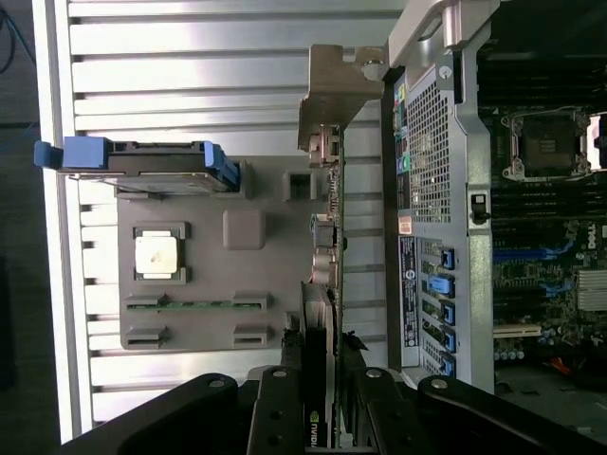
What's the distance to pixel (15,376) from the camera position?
Approx. 51.1 inches

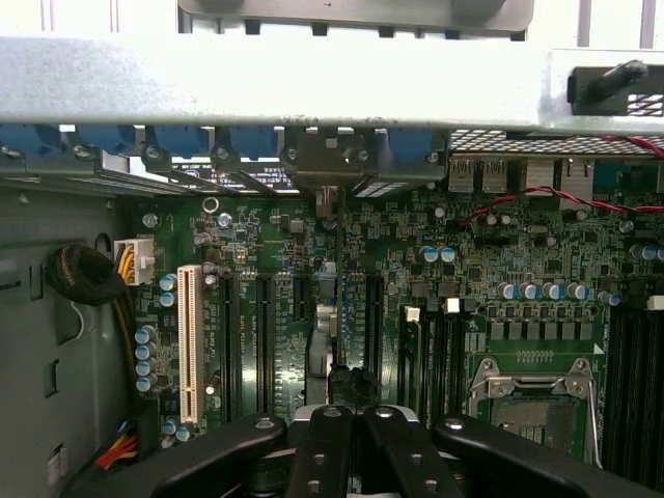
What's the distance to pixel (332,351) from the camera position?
Approx. 6.9 inches

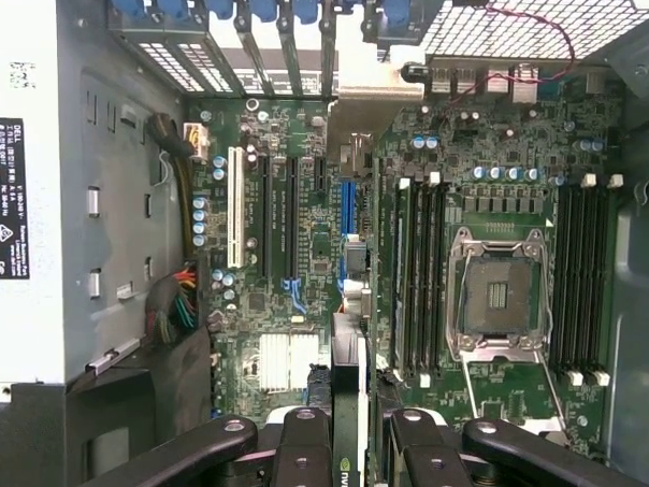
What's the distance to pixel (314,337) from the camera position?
Approx. 12.5 inches

